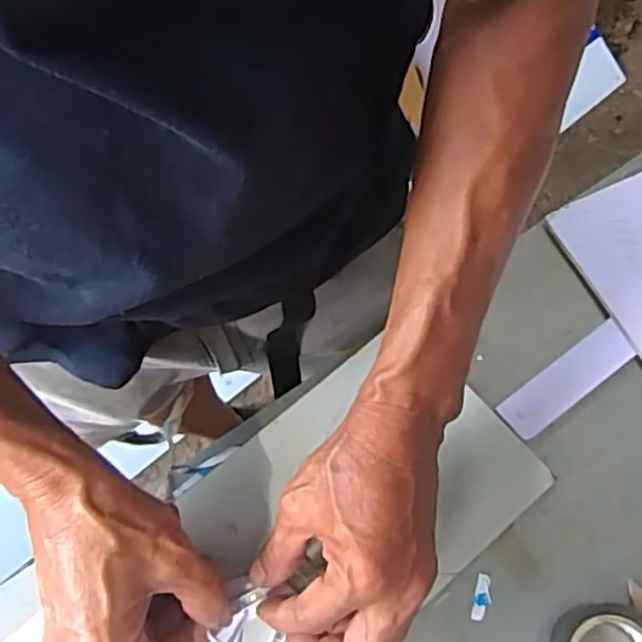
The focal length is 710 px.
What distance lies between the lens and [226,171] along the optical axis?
0.30 metres

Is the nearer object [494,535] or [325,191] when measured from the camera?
[325,191]

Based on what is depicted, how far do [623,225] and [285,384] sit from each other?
0.871 ft

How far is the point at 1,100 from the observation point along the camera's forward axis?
0.853 feet

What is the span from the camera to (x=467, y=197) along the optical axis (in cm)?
35.2

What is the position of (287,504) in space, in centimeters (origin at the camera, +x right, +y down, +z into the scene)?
(-1.7, 9.4, 36.8)

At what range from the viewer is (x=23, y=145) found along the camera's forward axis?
0.888ft

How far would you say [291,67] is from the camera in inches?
11.29

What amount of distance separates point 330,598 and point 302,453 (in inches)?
4.43

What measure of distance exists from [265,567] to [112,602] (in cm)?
8.8

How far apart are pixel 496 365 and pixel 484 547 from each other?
113 mm

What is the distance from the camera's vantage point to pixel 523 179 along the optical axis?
0.35 m

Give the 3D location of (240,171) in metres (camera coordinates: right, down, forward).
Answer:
(-0.034, -0.063, 0.301)

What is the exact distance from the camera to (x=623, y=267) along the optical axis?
0.48 meters

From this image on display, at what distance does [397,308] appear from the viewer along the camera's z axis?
37.1 centimetres

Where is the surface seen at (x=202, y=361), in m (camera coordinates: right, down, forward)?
(-0.082, 0.027, 0.495)

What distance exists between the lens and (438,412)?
1.210ft

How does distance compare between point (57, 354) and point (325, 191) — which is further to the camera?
point (57, 354)

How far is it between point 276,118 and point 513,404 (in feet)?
0.82

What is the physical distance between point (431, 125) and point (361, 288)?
0.603 ft
